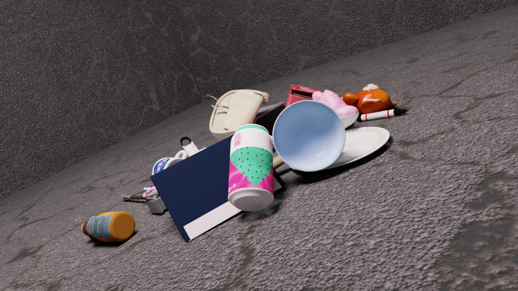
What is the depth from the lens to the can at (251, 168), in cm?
75.1
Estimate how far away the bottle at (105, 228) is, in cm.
88.1
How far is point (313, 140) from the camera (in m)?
0.762
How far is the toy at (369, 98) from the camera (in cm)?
109.0
